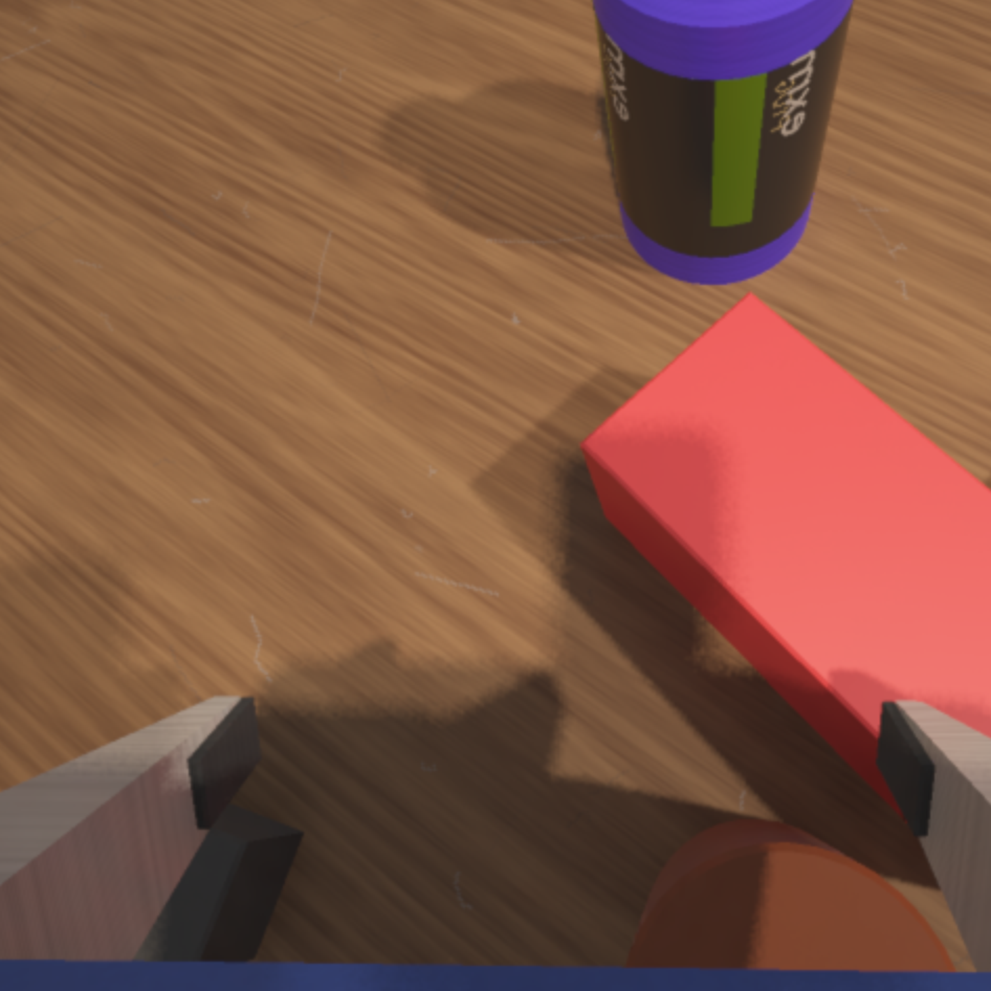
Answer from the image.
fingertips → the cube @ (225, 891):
120 mm
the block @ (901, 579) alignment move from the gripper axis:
right: 66 mm / up: 6 mm
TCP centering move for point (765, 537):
right: 39 mm / up: 13 mm
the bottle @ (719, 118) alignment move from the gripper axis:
right: 32 mm / up: 102 mm
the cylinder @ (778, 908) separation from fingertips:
53 mm
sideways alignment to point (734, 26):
right: 32 mm
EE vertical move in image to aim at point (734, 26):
up
